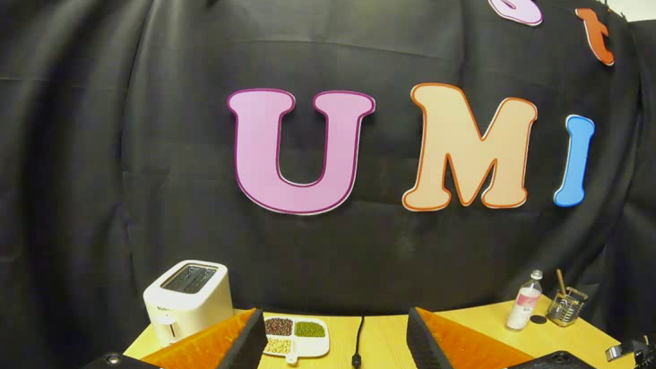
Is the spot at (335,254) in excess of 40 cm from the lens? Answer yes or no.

yes

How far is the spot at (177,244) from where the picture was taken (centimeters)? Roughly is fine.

62 cm

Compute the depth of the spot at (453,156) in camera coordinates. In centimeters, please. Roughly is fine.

58 cm

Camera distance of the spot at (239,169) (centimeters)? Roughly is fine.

60 cm

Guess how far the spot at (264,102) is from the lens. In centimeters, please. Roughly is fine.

57 cm

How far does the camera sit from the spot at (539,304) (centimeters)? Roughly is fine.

63 cm

